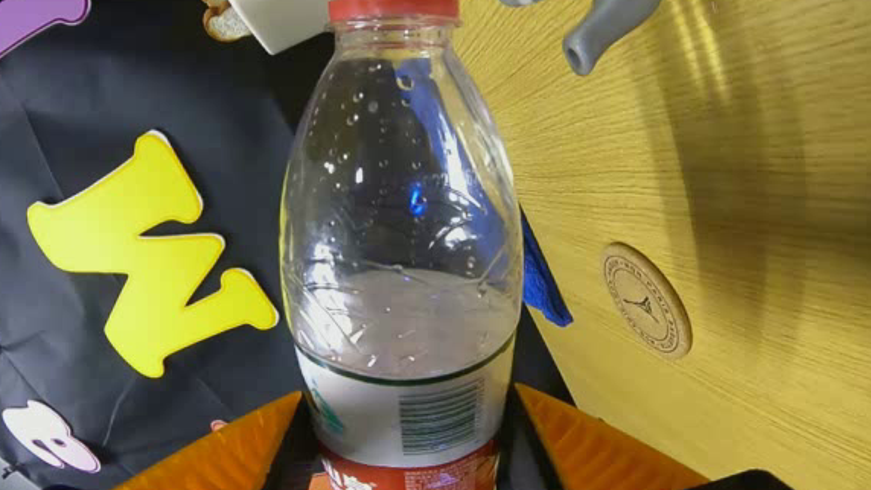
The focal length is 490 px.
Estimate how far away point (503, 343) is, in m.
0.11
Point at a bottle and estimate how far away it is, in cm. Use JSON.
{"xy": [398, 197], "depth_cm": 9.5}
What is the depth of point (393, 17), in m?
0.09
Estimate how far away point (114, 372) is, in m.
0.62
